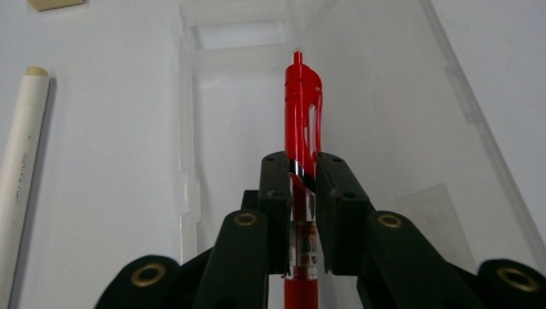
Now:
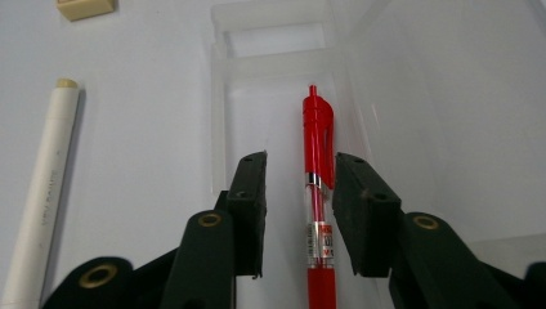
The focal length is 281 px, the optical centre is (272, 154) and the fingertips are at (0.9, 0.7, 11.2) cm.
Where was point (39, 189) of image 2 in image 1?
[11, 170]
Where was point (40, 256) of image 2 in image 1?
[14, 233]
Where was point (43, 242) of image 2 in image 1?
[16, 220]
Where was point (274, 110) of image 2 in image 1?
[240, 99]
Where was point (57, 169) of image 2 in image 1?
[29, 152]
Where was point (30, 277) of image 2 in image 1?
[4, 251]
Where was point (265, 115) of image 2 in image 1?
[231, 104]
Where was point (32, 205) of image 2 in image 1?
[5, 185]
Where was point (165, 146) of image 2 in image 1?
[136, 132]
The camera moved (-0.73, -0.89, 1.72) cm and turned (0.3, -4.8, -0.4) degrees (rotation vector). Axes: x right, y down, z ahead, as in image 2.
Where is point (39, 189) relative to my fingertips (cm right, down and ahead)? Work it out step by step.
Same point in image 1: (11, 170)
Lens distortion: small
With the camera's turn undone = (11, 170) rotated by (-0.3, 4.8, 0.4) degrees = (52, 169)
Shift in y = 169 − 189 = -20 px
Pixels from centre = 169 − 154 = 15 px
Depth = (focal length × move down − pixels from centre × move ahead) / shift = (281 × (-0.89) − 15 × 1.72) / (-20) = (-250.09 − 25.8) / (-20) = -275.89 / (-20) = 13.8 cm
Right of the camera ≈ -11.6 cm
Down from the camera ≈ 1.7 cm
Offset = (right, down, depth) − fingertips = (-11.6, 1.7, 13.8) − (0.9, 0.7, 11.2) = (-12.5, 1.0, 2.6) cm
Between the fingers? no
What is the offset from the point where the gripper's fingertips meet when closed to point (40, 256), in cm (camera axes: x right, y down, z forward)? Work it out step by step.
Same point in image 1: (14, 233)
Lens distortion: small
With the camera's turn undone = (14, 233) rotated by (-0.3, 4.8, 0.4) degrees = (54, 228)
Shift in y = 228 − 256 = -28 px
Pixels from centre = 228 − 154 = 74 px
Depth = (focal length × move down − pixels from centre × move ahead) / shift = (281 × (-0.89) − 74 × 1.72) / (-28) = (-250.09 − 127.28) / (-28) = -377.37 / (-28) = 13.5 cm
Right of the camera ≈ -11.3 cm
Down from the camera ≈ 5.0 cm
Offset = (right, down, depth) − fingertips = (-11.3, 5.0, 13.5) − (0.9, 0.7, 11.2) = (-12.2, 4.3, 2.3) cm
Between the fingers? no
